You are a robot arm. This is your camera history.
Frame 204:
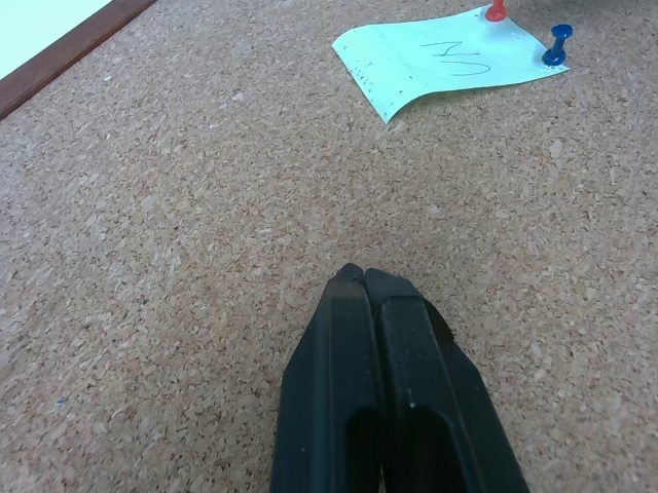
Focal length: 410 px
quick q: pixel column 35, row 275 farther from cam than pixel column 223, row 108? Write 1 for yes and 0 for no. 0
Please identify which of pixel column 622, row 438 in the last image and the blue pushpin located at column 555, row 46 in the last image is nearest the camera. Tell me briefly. Pixel column 622, row 438 in the last image sits closer.
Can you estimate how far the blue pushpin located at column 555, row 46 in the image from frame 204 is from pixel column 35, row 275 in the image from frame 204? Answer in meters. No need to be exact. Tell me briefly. Around 0.19 m.
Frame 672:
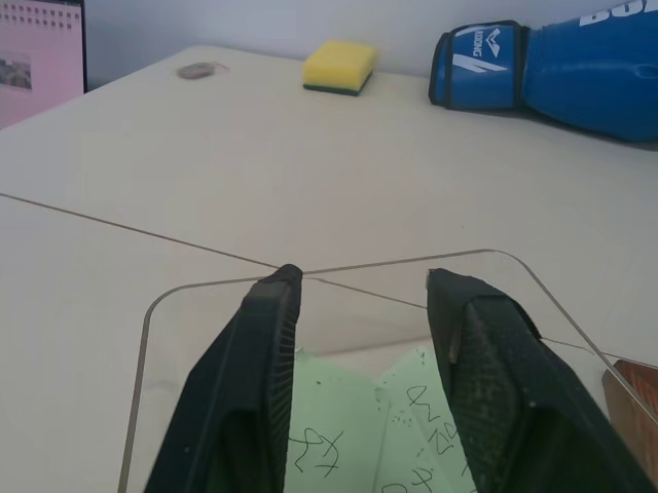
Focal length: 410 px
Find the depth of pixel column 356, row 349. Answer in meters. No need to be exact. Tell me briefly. Pixel column 356, row 349 sits about 0.20 m away.
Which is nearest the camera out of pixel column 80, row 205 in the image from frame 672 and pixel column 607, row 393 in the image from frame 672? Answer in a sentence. Pixel column 607, row 393 in the image from frame 672 is nearer.
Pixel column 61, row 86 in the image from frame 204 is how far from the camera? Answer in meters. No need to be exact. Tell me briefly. About 0.16 m from the camera.
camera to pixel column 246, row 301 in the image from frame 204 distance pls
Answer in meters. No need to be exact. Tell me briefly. About 0.11 m from the camera.
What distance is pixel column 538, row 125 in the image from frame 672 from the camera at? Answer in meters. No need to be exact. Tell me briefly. It's about 0.45 m away.
